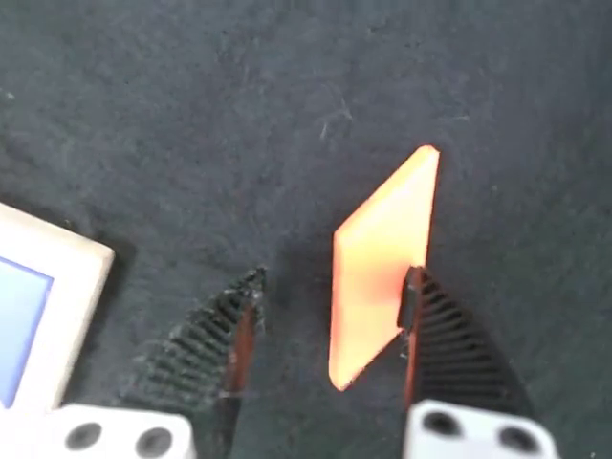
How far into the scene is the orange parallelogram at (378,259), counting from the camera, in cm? 13.3 cm
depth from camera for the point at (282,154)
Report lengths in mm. 131 mm
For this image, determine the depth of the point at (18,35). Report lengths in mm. 120 mm
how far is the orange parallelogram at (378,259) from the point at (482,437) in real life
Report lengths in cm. 6.4 cm
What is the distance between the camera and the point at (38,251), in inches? 4.9 in
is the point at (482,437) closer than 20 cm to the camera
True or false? true
